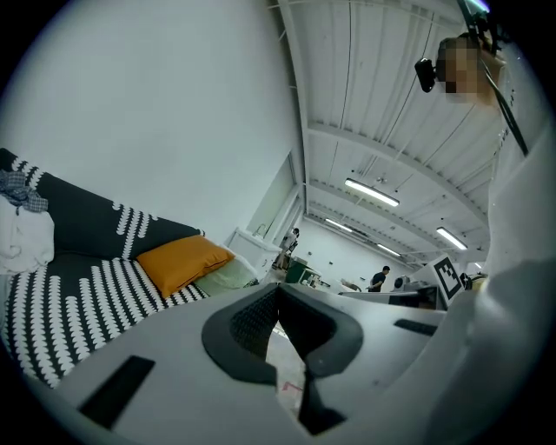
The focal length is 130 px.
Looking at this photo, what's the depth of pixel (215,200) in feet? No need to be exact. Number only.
4

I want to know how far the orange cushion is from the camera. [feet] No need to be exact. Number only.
2

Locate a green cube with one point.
no green cube in view

